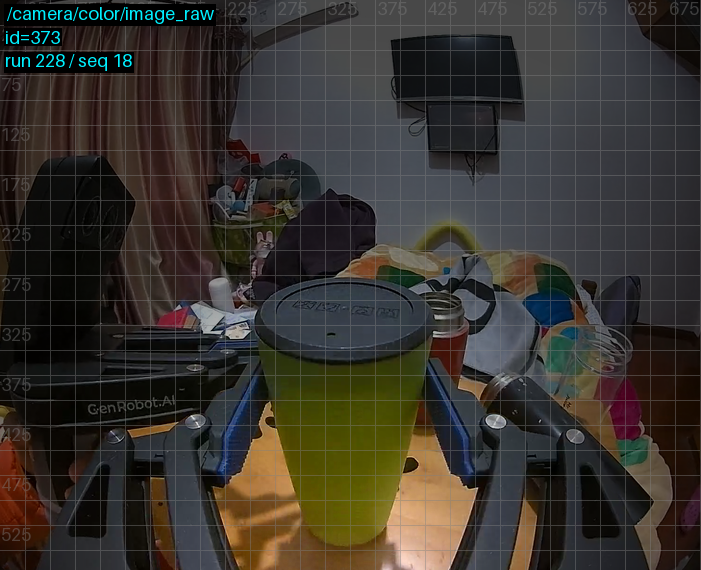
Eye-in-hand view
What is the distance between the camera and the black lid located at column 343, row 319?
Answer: Around 94 mm
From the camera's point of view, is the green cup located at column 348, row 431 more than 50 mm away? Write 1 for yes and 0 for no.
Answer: 1
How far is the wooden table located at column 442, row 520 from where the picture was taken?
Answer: Around 159 mm
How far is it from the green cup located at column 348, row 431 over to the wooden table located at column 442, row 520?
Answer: Around 165 mm
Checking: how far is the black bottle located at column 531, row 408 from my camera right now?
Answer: Around 194 mm
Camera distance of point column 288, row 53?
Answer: Around 1630 mm
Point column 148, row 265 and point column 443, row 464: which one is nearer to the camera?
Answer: Point column 443, row 464
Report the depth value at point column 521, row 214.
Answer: Around 1445 mm
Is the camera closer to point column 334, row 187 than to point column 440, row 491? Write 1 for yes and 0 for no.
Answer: 0
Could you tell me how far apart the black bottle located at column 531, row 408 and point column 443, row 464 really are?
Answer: Around 92 mm
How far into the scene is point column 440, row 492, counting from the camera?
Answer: Around 187 mm
